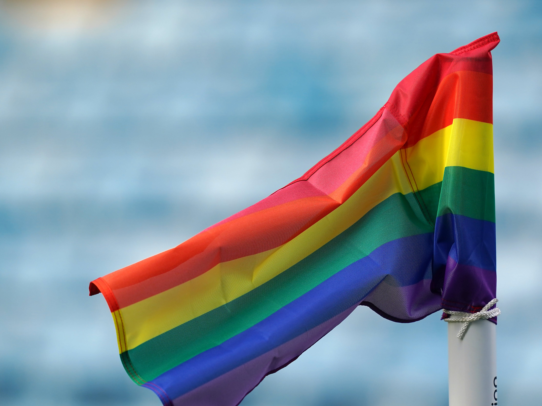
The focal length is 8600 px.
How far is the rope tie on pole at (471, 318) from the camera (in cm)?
857.3
